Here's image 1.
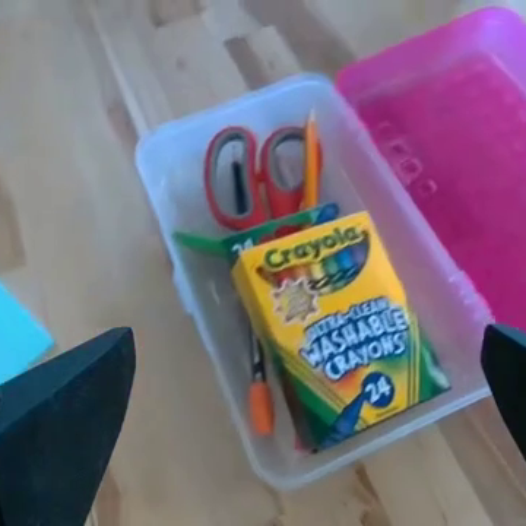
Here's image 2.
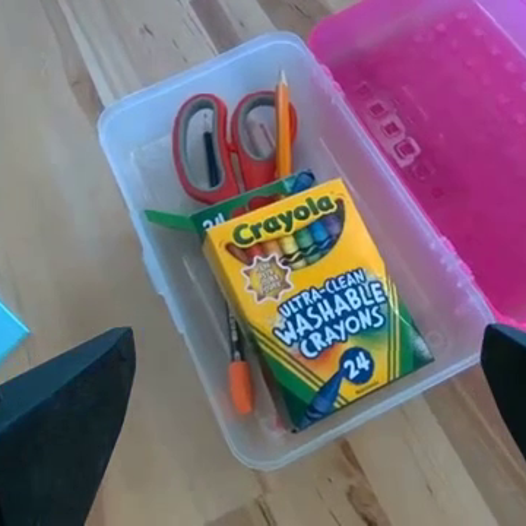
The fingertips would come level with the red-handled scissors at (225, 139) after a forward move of 191 mm.
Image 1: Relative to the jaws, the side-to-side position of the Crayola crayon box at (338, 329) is 21 mm to the right.
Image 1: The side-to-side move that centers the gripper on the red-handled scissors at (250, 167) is 22 mm to the left.
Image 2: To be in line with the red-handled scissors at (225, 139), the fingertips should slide 36 mm to the left.
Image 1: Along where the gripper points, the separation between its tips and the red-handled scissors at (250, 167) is 200 mm.
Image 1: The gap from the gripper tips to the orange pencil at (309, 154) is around 195 mm.
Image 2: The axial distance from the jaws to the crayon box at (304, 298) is 93 mm.
